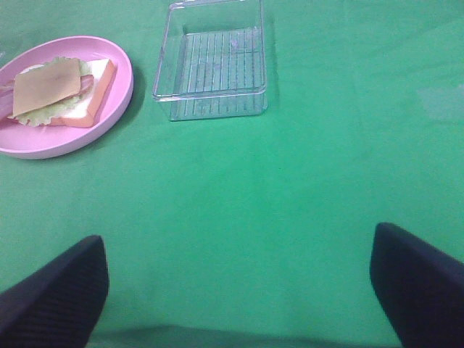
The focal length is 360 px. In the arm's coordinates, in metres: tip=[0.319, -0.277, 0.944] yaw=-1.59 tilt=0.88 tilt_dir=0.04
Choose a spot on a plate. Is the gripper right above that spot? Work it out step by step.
Plate: at (23, 141)
Where the gripper would land: (242, 322)
Error right in the picture ≈ -0.264 m
Error up in the picture ≈ 0.209 m
Picture right, in the arm's axes = (cos(yaw), sin(yaw)) = (cos(-1.59), sin(-1.59)) = (-0.019, -1.000)
Picture up, in the arm's axes = (-sin(yaw), cos(yaw)) = (1.000, -0.019)
Move = error right × picture right + error up × picture up = -0.264 × (-0.019, -1.000) + 0.209 × (1.000, -0.019) = (0.214, 0.260) m
Target = tip + move = (0.319, -0.277) + (0.214, 0.260) = (0.533, -0.017) m
Length of the move = √(0.214² + 0.260²) = 0.337 m
Lined up (within 0.02 m)? 0.337 ≥ 0.02, so no
